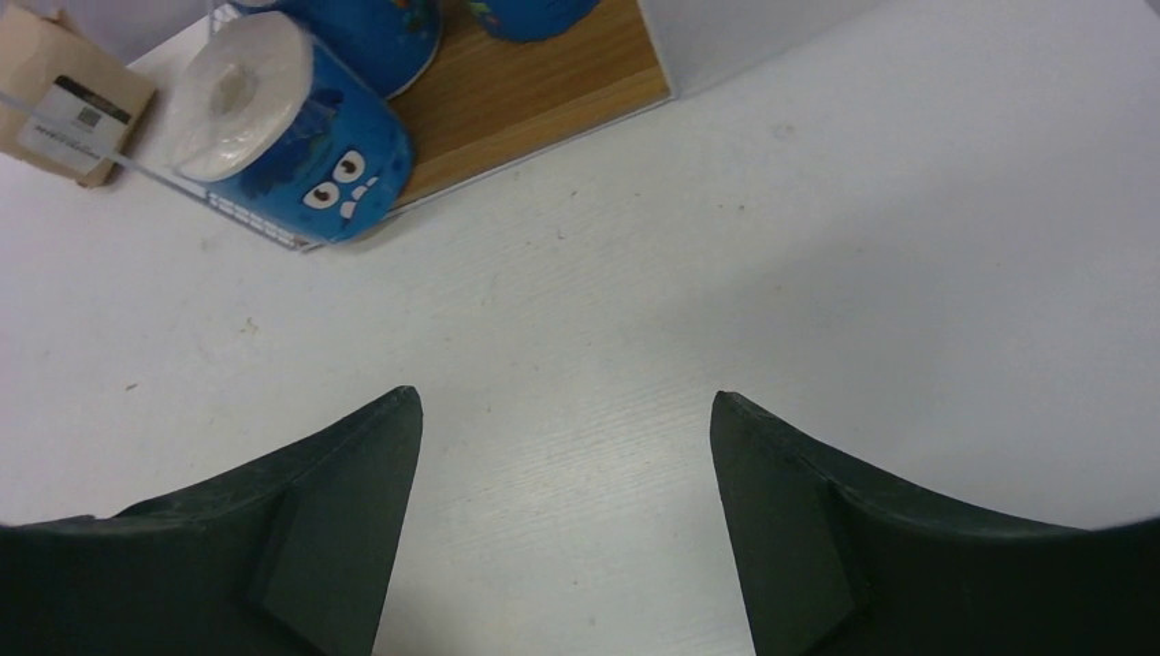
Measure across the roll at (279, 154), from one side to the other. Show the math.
Physical span ≈ 10.1 cm
Opposite edges: (251, 209), (332, 55)
Span in the image = √((332 − 251)² + (209 − 55)²) = 174 px
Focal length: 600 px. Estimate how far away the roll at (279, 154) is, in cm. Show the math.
Depth = focal length × physical span ÷ span in the image = 600 × 10.1 ÷ 174 = 34.8 cm
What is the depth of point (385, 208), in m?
0.40
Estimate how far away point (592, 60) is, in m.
0.39
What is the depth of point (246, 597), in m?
0.07
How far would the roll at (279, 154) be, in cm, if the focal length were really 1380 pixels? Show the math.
Depth = focal length × physical span ÷ span in the image = 1380 × 10.1 ÷ 174 = 80.1 cm
